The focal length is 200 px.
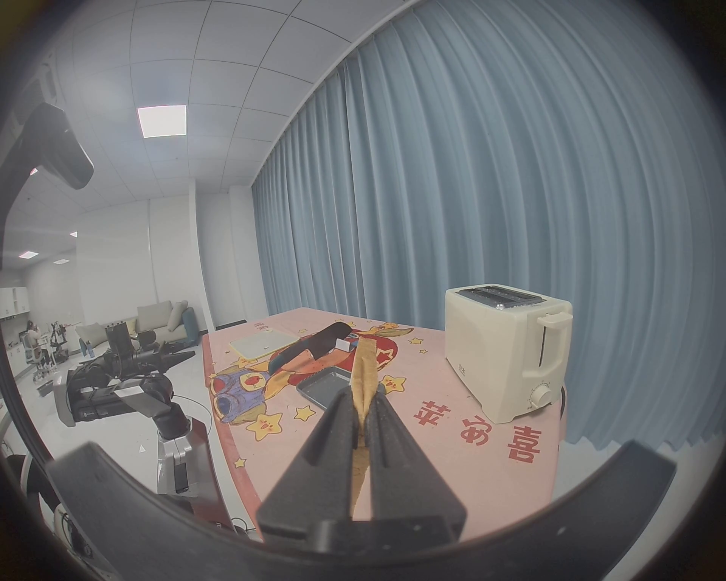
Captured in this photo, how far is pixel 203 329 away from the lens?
315.1 centimetres

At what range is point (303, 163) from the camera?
1.852 m

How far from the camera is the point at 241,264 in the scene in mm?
3539

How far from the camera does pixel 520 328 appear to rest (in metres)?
0.189

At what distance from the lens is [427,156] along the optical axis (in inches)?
35.30

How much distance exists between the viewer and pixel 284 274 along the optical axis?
268.3 centimetres

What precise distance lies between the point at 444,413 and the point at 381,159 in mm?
1360

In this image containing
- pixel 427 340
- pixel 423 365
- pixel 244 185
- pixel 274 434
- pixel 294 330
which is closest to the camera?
pixel 274 434

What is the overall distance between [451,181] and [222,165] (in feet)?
11.490

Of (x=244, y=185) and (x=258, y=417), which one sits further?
(x=244, y=185)

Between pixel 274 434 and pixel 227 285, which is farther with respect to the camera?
pixel 227 285

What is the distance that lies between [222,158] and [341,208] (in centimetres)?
255.8

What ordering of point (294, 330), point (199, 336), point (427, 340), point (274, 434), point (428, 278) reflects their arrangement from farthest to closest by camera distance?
point (199, 336) > point (428, 278) > point (294, 330) > point (427, 340) > point (274, 434)

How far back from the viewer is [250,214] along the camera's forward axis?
3553mm

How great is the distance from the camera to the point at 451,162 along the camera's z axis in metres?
0.842

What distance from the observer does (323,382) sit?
37.9cm

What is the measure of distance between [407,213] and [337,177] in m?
0.783

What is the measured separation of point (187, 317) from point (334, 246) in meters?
2.980

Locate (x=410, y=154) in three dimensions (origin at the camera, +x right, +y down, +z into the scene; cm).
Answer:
(27.5, -78.3, 97.6)

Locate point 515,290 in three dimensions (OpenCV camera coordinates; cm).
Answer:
(28.0, 0.1, 30.4)

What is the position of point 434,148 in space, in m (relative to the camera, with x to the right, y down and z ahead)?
(0.377, -0.741, 0.852)

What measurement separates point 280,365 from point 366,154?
56.04 inches

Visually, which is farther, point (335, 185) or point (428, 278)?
point (335, 185)
